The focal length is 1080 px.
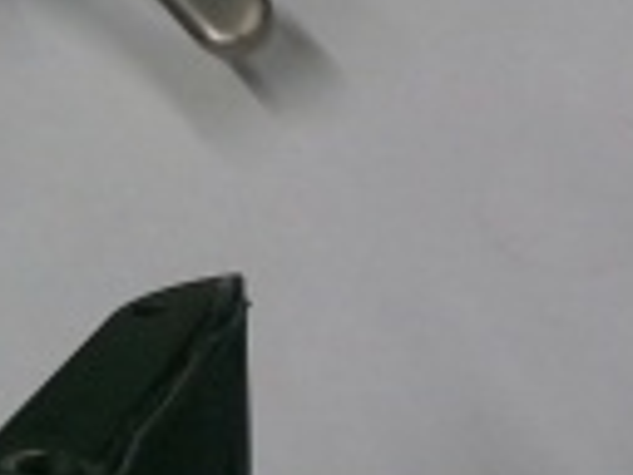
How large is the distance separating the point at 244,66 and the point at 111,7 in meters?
0.046

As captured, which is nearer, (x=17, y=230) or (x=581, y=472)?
(x=581, y=472)

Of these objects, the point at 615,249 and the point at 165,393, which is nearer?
the point at 165,393

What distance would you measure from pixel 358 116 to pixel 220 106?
32mm

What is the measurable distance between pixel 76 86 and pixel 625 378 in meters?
0.147

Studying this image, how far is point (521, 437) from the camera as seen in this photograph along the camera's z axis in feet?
0.564

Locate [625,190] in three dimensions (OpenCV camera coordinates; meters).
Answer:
(0.059, -0.009, 0.198)

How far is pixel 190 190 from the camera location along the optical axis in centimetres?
22.8

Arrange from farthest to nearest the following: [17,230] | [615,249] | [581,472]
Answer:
[17,230]
[615,249]
[581,472]

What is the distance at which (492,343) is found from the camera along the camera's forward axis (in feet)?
0.607

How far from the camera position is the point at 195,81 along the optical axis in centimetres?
24.9

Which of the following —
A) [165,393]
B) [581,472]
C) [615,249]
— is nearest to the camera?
[165,393]

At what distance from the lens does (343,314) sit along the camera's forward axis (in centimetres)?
19.8

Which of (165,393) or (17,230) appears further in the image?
(17,230)

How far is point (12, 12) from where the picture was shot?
0.926ft

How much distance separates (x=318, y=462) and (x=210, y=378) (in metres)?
0.097

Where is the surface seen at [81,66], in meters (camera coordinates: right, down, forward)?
(-0.053, -0.040, 0.262)

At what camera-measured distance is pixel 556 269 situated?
0.191 m

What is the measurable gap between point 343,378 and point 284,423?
13mm

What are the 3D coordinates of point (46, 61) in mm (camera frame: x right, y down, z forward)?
(-62, -41, 266)

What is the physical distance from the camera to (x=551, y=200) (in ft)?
0.659

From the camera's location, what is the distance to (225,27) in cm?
22.5
